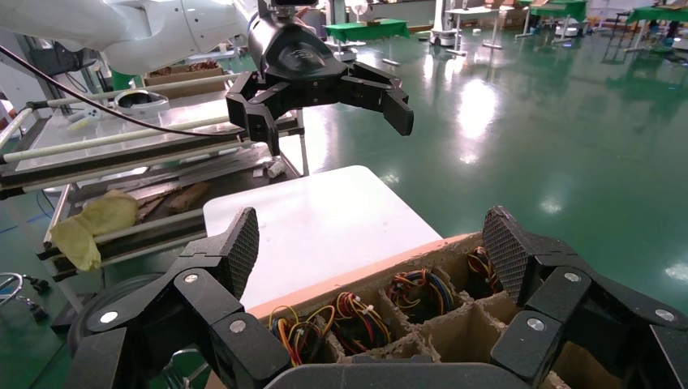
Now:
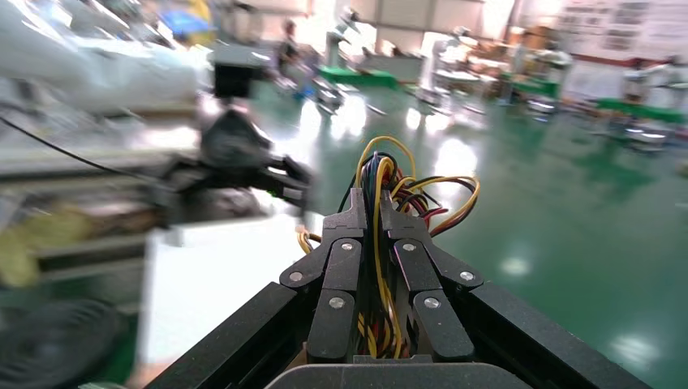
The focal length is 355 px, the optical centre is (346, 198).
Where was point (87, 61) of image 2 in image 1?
[119, 14]
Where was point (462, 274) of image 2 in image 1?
on the gripper
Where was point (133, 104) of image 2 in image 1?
[170, 55]
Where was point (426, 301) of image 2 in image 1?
on the gripper
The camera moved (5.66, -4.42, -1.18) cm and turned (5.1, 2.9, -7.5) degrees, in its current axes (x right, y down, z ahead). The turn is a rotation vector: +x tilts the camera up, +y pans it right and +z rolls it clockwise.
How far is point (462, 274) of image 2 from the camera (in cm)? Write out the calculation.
Match in image 1: it moves with the camera, so can't triangulate
Estimated depth ≈ 10.3 cm
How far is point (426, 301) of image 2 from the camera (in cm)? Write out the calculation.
Match in image 1: it moves with the camera, so can't triangulate
Estimated depth ≈ 8.9 cm
